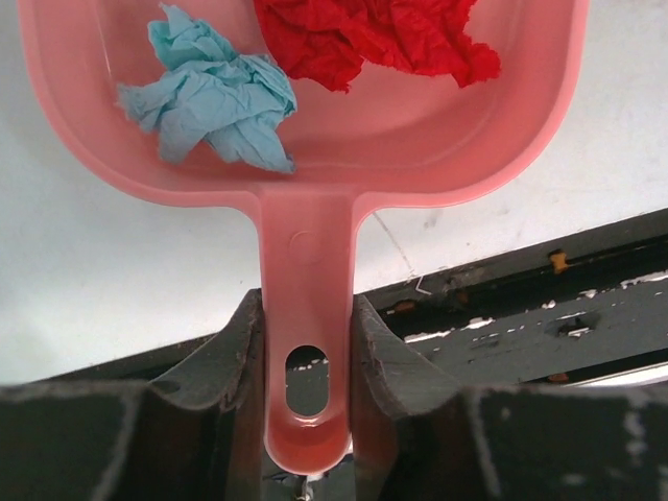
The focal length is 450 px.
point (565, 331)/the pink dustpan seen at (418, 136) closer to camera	The pink dustpan seen at (418, 136)
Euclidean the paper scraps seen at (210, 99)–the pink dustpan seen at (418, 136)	70 millimeters
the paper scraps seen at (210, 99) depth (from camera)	124 millimeters
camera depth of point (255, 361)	92 millimeters
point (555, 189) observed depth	177 millimeters
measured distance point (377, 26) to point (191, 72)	58 millimeters
